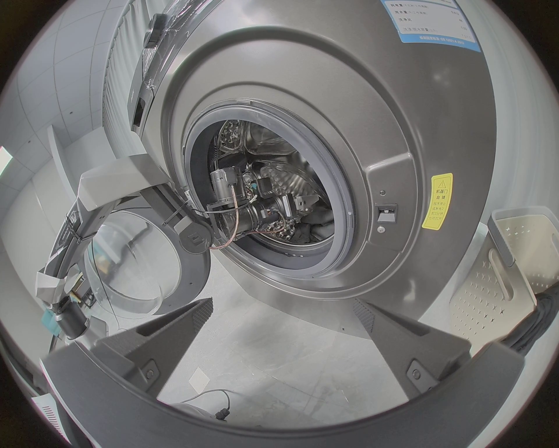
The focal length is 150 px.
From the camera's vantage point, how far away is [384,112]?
8.1 centimetres

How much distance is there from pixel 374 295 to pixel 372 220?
0.15 meters

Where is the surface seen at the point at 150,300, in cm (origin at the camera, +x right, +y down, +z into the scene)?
(-42.3, 25.0, 36.8)

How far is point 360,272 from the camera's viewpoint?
0.20 m

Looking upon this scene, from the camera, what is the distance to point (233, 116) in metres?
0.14

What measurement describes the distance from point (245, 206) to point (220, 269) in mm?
778

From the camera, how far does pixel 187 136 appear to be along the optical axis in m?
0.20

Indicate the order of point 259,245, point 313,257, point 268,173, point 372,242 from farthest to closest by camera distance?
point 268,173, point 259,245, point 313,257, point 372,242

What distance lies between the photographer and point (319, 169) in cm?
13.8

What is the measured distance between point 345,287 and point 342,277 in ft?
0.09

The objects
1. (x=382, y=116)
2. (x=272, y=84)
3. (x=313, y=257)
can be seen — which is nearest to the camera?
(x=382, y=116)

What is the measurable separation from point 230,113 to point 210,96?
0.04 meters

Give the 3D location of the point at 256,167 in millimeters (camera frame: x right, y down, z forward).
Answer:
(-93, -219, 567)

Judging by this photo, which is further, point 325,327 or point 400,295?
point 325,327

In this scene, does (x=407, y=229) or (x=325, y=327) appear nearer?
(x=407, y=229)

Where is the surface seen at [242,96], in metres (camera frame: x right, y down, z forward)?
(-0.038, -0.132, 0.125)

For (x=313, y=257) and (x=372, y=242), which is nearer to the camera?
(x=372, y=242)

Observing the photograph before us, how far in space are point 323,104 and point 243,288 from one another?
646 mm

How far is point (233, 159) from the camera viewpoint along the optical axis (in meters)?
0.47

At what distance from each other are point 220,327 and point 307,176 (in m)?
0.71

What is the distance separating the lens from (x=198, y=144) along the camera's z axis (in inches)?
8.43

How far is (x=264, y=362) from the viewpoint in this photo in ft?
1.33

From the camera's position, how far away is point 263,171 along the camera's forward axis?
0.56 metres
